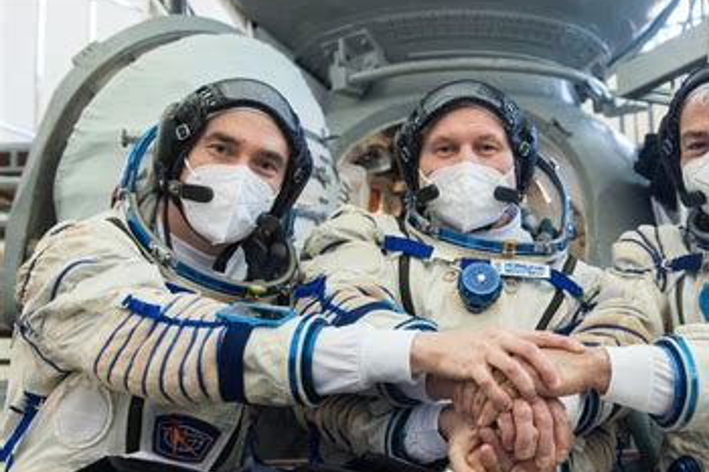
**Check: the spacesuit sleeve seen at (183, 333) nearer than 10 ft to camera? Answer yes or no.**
Yes

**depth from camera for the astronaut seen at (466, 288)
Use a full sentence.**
Measured from the camera, the astronaut seen at (466, 288) is 6.4 ft away.

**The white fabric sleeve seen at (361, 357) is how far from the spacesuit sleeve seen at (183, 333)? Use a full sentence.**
A string stretched from the spacesuit sleeve seen at (183, 333) to the white fabric sleeve seen at (361, 357) would measure 0.8 ft.

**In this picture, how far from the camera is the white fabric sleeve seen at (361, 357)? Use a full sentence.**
Relative to the camera, the white fabric sleeve seen at (361, 357) sits at a depth of 5.8 ft.

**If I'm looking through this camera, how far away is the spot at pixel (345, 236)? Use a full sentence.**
The spot at pixel (345, 236) appears at a camera distance of 6.8 ft.

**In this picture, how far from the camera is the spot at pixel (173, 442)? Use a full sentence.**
The depth at the spot at pixel (173, 442) is 6.1 ft.

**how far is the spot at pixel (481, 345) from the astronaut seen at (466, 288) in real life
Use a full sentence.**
In the real scene, the astronaut seen at (466, 288) and the spot at pixel (481, 345) are separated by 0.7 ft, point to point.

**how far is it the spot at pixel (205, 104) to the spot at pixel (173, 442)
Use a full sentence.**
The direct distance between the spot at pixel (205, 104) and the spot at pixel (173, 442) works out to 1.6 ft.

